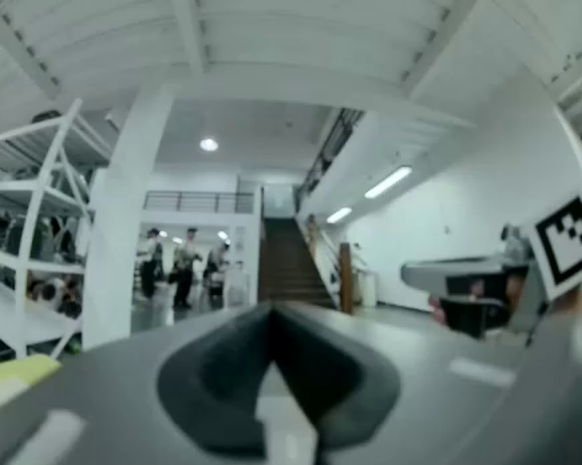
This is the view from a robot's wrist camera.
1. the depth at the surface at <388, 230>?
4.41 meters
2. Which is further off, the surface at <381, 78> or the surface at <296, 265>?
The surface at <296, 265>
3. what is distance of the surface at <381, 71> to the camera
1.51 meters
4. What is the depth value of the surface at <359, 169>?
3.35 meters
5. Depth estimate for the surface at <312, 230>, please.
5.34 meters
